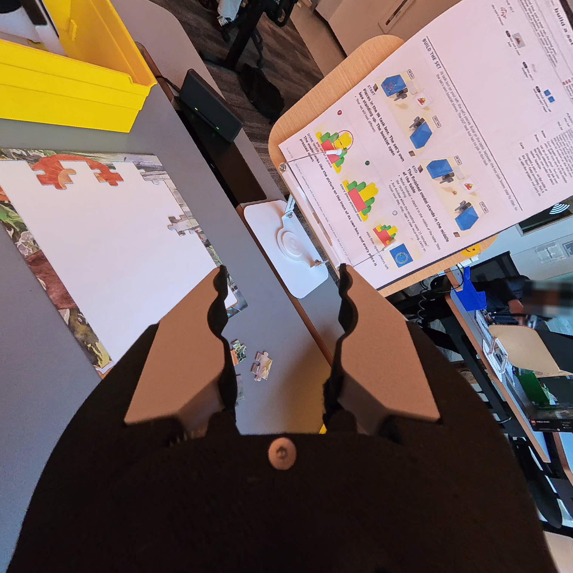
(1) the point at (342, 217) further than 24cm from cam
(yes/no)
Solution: yes
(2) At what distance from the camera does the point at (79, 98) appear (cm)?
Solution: 30.3cm
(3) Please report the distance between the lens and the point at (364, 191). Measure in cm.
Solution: 37.6cm
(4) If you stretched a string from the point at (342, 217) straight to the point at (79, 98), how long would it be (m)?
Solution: 0.384m
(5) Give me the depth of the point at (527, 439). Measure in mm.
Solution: 2149mm
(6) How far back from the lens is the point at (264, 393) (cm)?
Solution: 37.6cm
